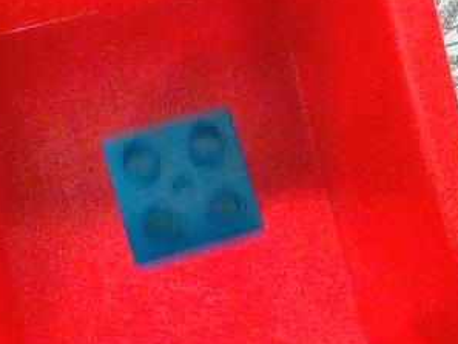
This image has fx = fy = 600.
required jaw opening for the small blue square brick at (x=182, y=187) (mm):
31
